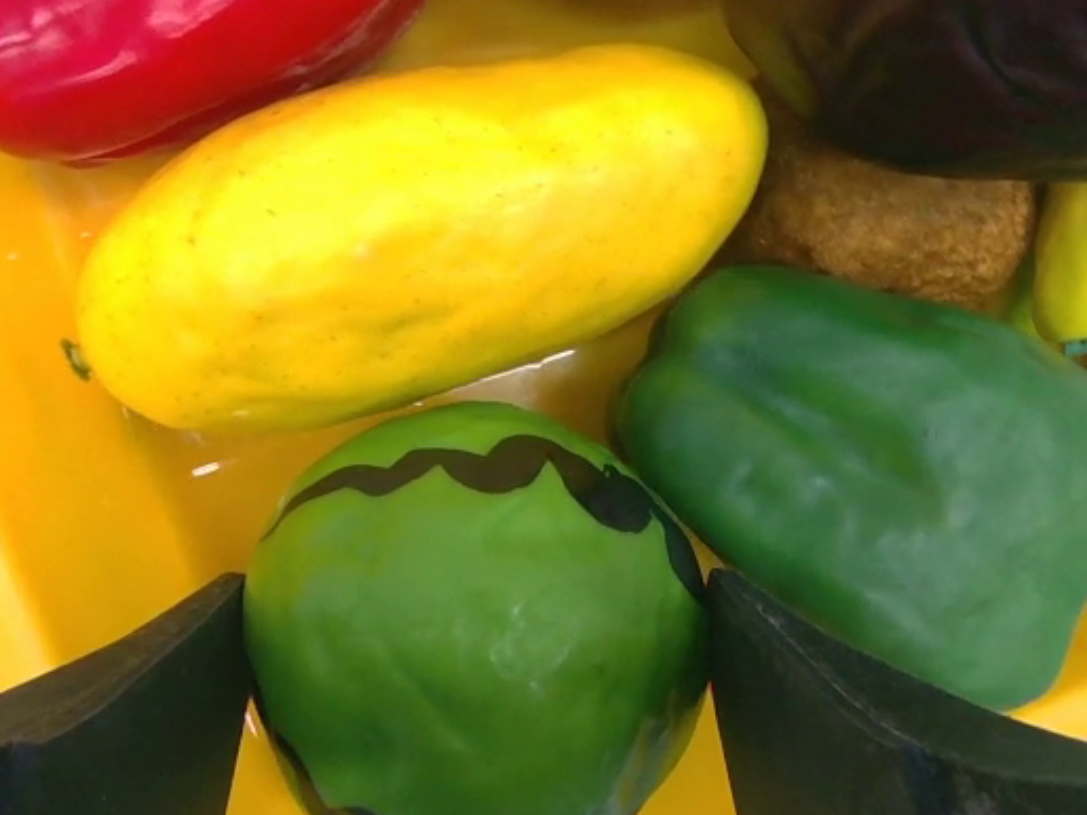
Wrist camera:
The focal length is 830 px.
Distance between the red pepper @ (155, 47) and the green pepper @ (893, 480) please
(in centimetres) Return JSON. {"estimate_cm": 13.2}
Distance between the yellow fruit @ (418, 226) and the green striped toy melon @ (471, 649) please
(in centimetres) Return JSON. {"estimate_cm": 6.2}
Determine whether the yellow fruit @ (418, 226) is narrower than 2 cm. Return JSON. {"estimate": false}
How long is the yellow fruit @ (418, 226) physically in centimetres? Return JSON. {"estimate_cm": 11.6}
What is the depth value of the green pepper @ (893, 480) in centimetres? Return JSON. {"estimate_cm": 13.5}
